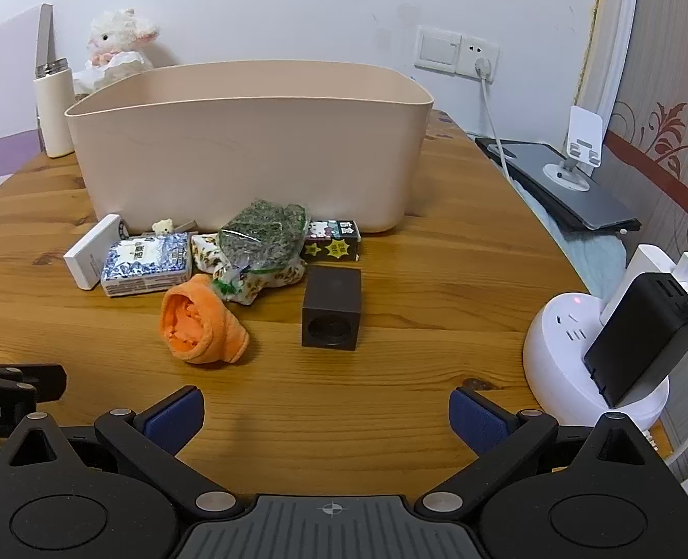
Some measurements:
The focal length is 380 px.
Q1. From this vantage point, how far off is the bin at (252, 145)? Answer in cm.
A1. Roughly 25 cm.

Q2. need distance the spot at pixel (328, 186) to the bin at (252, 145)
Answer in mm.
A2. ~63 mm

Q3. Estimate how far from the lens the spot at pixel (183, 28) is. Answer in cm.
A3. The spot at pixel (183, 28) sits about 59 cm away.

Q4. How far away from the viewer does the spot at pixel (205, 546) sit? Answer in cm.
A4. It's about 4 cm away.

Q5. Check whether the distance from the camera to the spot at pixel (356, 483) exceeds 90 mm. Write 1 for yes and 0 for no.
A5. 1

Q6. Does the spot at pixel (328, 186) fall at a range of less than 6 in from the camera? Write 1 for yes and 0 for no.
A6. 0

